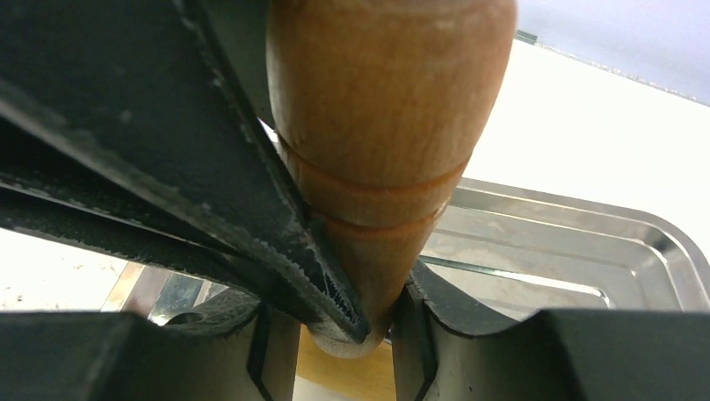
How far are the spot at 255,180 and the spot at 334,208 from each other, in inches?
Approximately 0.6 inches.
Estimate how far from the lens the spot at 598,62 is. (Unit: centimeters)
Approximately 43.0 centimeters.
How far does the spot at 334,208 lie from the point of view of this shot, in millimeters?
Approximately 61 millimeters.
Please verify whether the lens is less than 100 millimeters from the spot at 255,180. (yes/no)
Yes.
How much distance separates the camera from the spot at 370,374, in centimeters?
Approximately 16.6 centimeters.
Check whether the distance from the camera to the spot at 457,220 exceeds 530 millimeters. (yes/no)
No.
